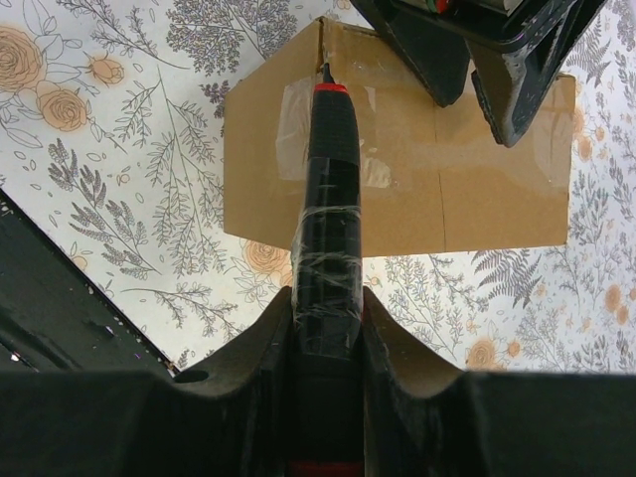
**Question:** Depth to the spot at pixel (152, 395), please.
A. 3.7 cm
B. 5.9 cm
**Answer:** A. 3.7 cm

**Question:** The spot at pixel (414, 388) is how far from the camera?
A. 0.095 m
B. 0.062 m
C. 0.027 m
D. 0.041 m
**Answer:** B. 0.062 m

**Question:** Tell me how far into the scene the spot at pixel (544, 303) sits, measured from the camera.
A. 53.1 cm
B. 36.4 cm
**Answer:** A. 53.1 cm

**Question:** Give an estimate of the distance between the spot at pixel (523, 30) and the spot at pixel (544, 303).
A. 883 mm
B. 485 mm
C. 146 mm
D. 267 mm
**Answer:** B. 485 mm

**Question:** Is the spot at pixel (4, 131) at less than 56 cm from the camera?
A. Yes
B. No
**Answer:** A. Yes

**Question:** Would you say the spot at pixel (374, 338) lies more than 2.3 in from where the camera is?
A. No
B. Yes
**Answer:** B. Yes

